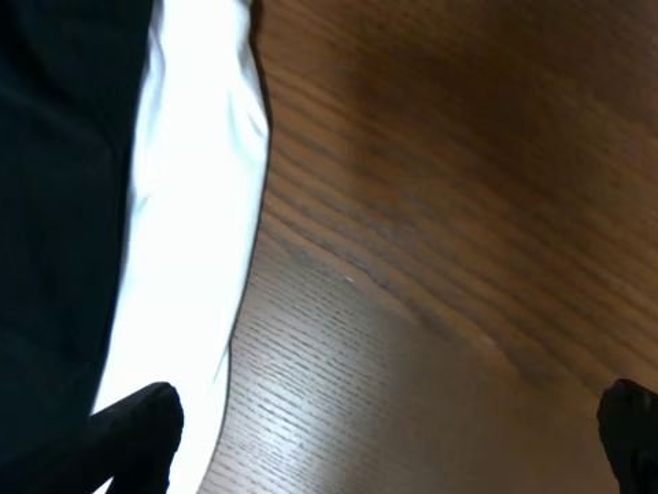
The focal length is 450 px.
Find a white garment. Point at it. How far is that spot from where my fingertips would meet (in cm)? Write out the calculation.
Where the fingertips would meet: at (388, 405), depth ≈ 9.5 cm
White garment: at (202, 122), depth ≈ 20.9 cm
Ahead = object depth − fingertip depth = 20.9 − 9.5 = 11.4 cm
Right of the fingertips ≈ -8.9 cm
Down from the fingertips ≈ -9.3 cm
Distance = √(ahead² + right² + down²) = √(11.4² + (-8.9)² + (-9.3)²) = 17.2 cm
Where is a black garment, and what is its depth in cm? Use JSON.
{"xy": [47, 54], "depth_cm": 19.3}
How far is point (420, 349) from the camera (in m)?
0.235
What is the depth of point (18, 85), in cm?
19.2
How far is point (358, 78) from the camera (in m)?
0.218
